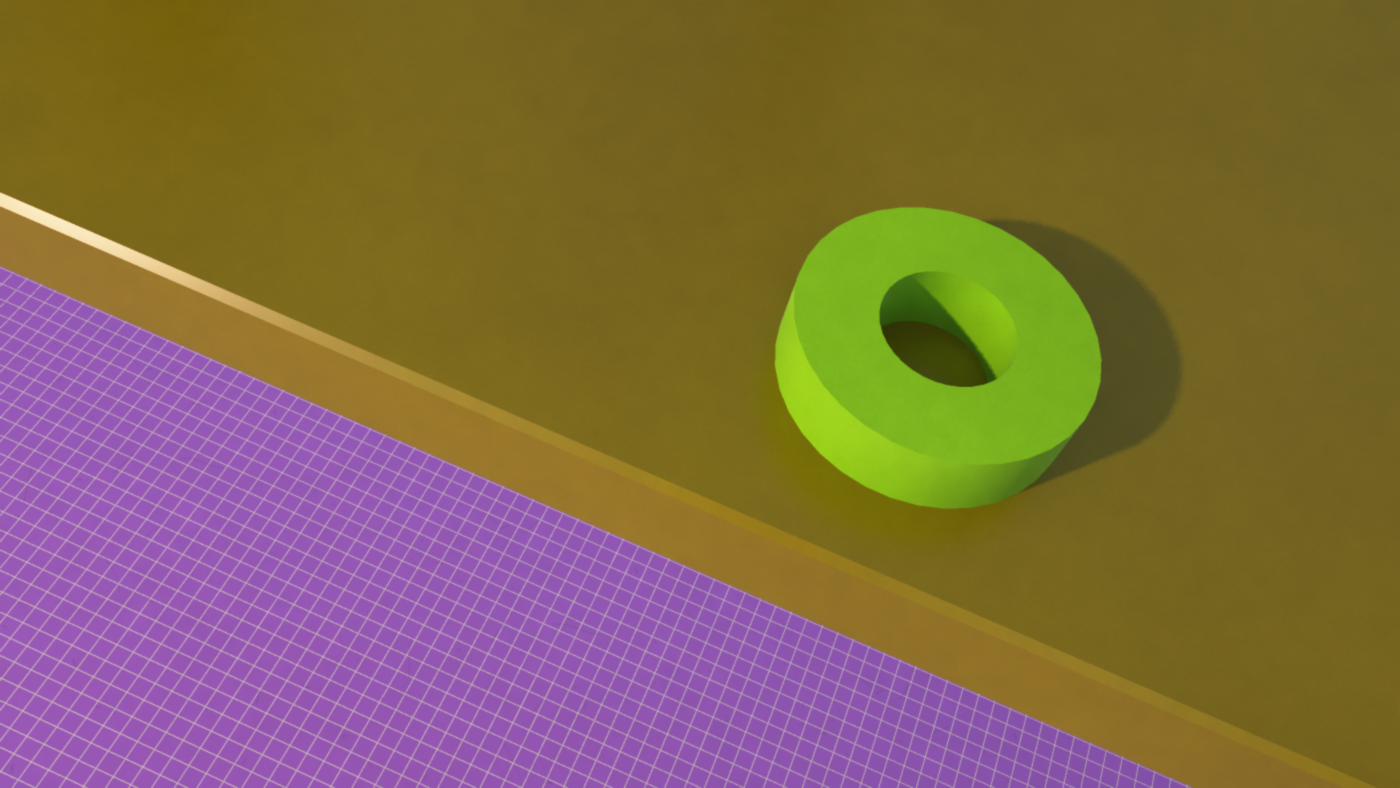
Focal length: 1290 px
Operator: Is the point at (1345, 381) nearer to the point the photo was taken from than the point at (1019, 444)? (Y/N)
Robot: N
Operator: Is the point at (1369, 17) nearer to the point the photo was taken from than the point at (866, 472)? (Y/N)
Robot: N
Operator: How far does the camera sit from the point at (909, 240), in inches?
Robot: 12
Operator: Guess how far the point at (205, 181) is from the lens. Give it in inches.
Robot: 12
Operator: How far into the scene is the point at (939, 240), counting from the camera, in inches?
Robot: 12
